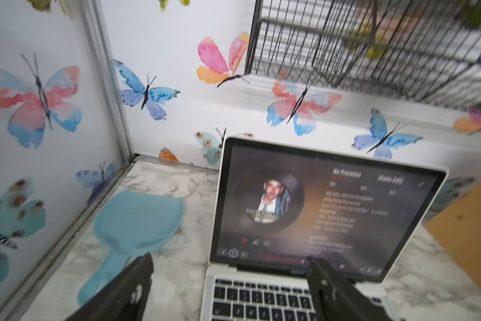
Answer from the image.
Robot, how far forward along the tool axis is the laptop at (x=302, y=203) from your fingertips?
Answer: 5.8 in
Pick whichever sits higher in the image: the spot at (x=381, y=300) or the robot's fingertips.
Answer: the robot's fingertips
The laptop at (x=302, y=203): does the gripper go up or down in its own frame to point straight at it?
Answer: down
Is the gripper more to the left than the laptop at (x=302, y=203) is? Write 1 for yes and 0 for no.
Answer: 1
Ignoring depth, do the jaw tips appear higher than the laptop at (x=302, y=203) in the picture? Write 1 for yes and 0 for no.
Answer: 0
